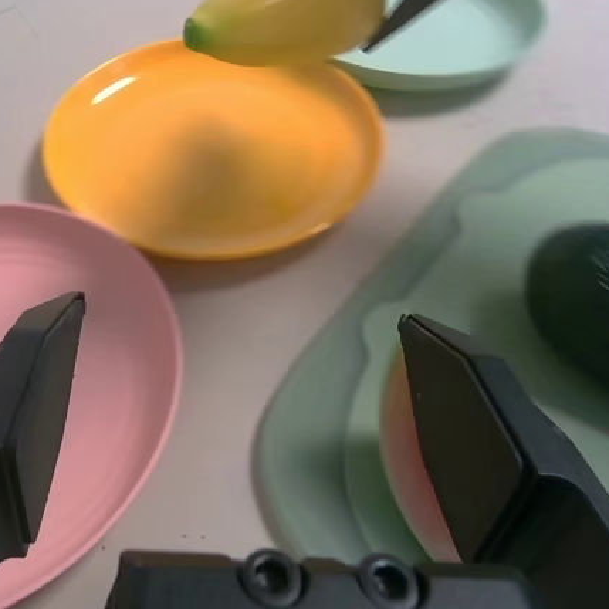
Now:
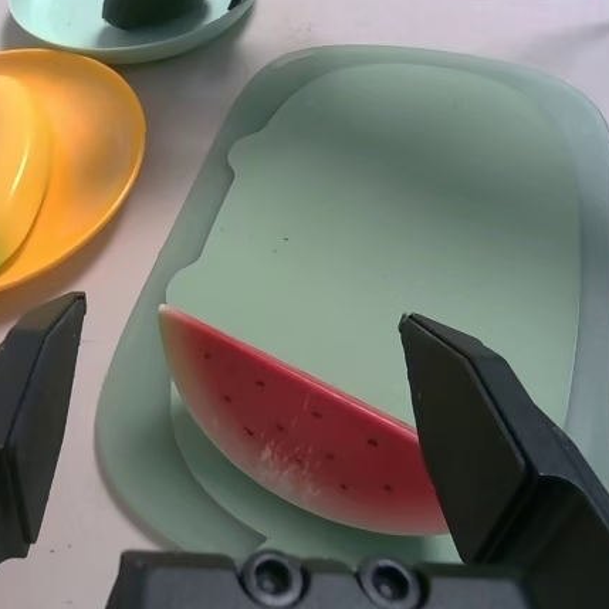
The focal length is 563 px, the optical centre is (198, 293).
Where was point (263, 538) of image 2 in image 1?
hidden
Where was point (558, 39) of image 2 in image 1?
out of view
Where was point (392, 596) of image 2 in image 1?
on the gripper
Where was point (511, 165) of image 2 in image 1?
out of view
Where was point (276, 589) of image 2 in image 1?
on the gripper
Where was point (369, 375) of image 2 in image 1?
hidden
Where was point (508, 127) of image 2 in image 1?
out of view
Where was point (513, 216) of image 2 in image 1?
out of view
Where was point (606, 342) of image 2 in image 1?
out of view
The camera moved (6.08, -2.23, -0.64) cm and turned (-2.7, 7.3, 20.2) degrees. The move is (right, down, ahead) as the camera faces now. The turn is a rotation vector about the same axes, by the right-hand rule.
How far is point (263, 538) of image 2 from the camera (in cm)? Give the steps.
In image 1: hidden, so can't triangulate
Depth ≈ 22.7 cm
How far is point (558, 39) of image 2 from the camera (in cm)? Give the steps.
In image 1: out of view, so can't triangulate
Depth ≈ 35.0 cm
